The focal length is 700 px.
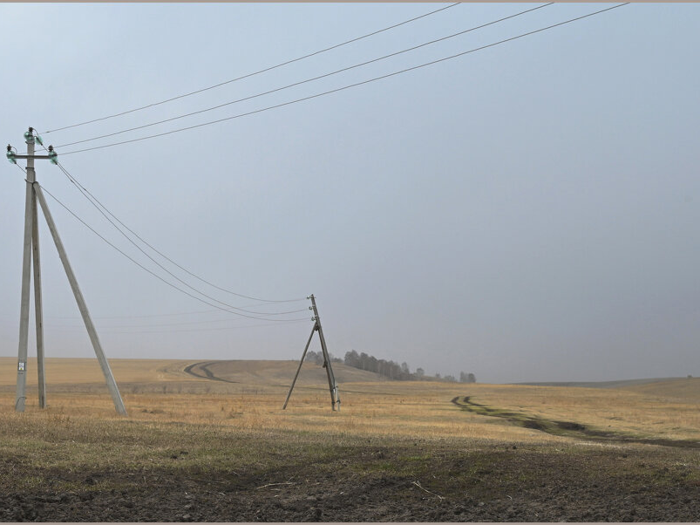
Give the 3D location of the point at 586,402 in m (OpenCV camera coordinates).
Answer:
(21.49, 12.85, 66.68)

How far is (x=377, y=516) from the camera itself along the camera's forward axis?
33.2 ft

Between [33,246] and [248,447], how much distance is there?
19208 mm

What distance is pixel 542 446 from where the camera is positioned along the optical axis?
828 inches

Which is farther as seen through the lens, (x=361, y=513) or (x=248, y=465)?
(x=248, y=465)

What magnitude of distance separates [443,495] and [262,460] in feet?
16.7

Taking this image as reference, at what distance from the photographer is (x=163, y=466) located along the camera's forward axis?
534 inches

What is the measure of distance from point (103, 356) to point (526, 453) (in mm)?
20591

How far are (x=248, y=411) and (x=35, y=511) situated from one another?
29.1m

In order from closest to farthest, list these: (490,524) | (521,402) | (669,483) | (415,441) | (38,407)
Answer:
(490,524) < (669,483) < (415,441) < (38,407) < (521,402)

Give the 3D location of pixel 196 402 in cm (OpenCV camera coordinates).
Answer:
(-1035, 945, 4649)

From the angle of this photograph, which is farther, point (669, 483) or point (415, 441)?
point (415, 441)

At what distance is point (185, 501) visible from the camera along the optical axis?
414 inches

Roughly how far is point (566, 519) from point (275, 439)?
11172 mm

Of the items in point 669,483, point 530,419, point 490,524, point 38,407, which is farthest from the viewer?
point 530,419

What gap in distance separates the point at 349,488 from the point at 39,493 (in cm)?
492

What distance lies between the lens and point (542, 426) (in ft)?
124

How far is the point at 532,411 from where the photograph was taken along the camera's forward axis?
52.8m

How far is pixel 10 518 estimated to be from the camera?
905 centimetres

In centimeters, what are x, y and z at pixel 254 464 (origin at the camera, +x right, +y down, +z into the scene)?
(-201, 426, 1466)

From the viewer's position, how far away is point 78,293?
31.1 meters

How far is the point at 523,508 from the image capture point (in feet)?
34.2

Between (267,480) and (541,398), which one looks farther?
(541,398)
